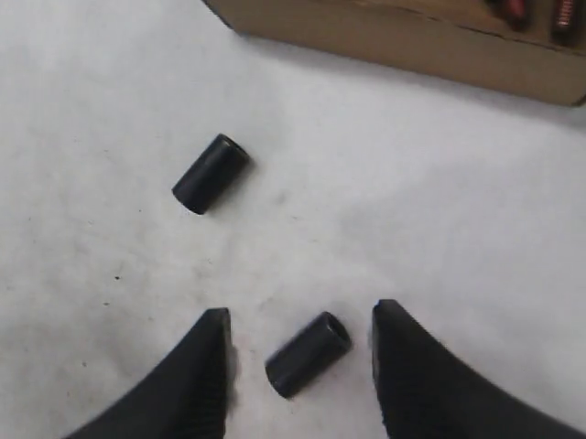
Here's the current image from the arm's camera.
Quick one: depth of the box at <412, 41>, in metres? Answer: approximately 0.148 metres
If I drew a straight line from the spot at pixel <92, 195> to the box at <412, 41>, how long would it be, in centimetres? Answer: approximately 15.5 centimetres
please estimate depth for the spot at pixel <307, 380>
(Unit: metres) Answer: approximately 0.177 metres
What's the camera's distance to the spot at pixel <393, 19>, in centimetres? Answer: approximately 13.6 centimetres
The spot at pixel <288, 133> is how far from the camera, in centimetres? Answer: approximately 19.1 centimetres
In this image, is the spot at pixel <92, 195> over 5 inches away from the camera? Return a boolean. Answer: true
